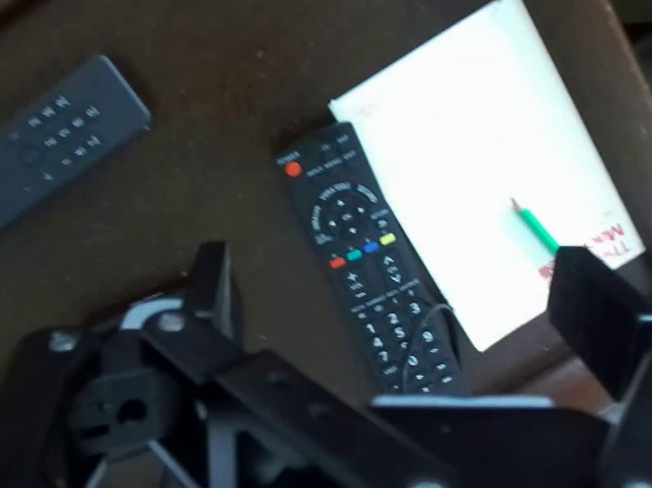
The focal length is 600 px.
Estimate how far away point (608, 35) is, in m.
0.338
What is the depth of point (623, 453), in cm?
7.4
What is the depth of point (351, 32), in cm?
35.5
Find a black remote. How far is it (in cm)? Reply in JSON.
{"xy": [89, 113], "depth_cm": 33.2}
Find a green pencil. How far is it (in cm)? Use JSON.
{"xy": [523, 212], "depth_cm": 37.3}
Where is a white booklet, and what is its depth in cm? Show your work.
Position in the image: (472, 132)
Edge pixels: (402, 227), (580, 119)
Span in pixels = √((580 − 402)² + (227 − 119)²) = 208 px
Actual span ≈ 12.5 cm
Depth = focal length × actual span ÷ span in pixels = 600 × 12.5 ÷ 208 = 36.1 cm
